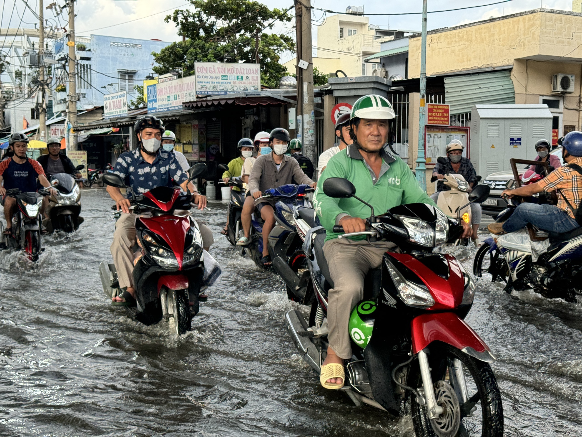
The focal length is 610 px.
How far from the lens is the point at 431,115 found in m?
17.2

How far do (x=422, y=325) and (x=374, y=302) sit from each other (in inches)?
16.8

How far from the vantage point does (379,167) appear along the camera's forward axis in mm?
3811

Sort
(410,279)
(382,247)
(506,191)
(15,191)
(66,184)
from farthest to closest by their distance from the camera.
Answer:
1. (66,184)
2. (15,191)
3. (506,191)
4. (382,247)
5. (410,279)

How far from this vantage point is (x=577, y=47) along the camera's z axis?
2073 cm

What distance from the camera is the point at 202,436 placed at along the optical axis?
11.3 feet

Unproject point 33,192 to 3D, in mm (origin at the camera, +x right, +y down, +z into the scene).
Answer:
(-3791, -379, 8984)

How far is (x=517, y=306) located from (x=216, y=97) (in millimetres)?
15452

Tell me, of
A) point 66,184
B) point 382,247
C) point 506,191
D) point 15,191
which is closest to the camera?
point 382,247

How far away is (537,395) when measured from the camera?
4047 mm

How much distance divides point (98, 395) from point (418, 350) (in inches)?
87.9

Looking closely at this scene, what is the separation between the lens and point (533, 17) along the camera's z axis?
20281 mm

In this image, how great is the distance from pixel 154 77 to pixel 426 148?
76.9 feet

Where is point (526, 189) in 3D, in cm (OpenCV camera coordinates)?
(242, -29, 627)

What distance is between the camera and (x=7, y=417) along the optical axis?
12.1ft

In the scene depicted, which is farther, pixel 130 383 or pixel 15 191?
pixel 15 191

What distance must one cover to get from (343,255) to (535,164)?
4.30 meters

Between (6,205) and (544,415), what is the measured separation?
7.97 m

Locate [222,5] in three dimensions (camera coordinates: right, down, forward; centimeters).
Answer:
(-348, -1087, 3117)

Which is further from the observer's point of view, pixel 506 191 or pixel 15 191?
pixel 15 191

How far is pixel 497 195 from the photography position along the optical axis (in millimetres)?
13203

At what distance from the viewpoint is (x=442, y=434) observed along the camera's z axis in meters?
3.03

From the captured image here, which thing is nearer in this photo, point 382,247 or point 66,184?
point 382,247
